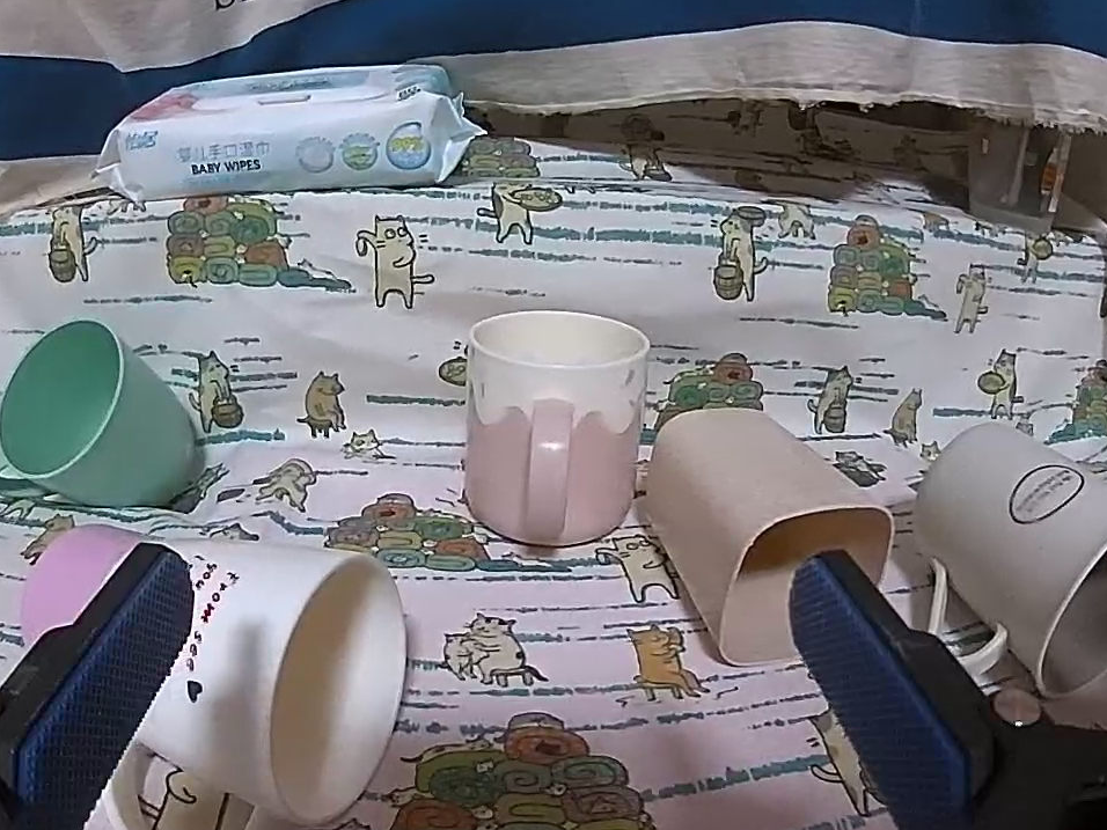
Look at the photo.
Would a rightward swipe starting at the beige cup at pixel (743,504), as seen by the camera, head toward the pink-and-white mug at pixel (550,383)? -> no
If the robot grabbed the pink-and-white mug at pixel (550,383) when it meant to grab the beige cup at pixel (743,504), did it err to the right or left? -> left
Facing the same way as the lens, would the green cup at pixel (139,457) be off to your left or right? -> left
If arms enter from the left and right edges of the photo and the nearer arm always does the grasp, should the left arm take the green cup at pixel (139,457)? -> yes
